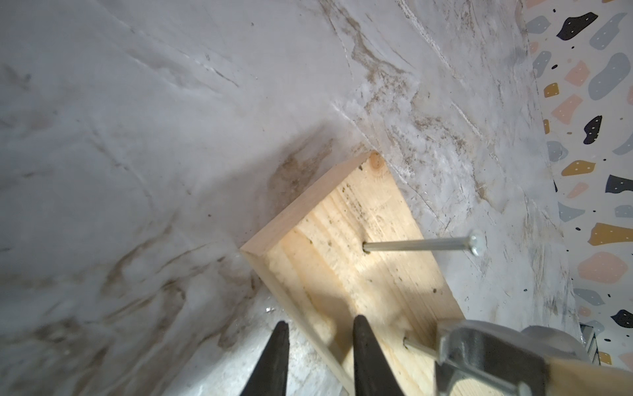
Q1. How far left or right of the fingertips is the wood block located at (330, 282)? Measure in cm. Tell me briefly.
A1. 0.7cm right, approximately.

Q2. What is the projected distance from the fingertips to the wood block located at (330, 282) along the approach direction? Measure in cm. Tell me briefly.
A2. Approx. 0.7cm.

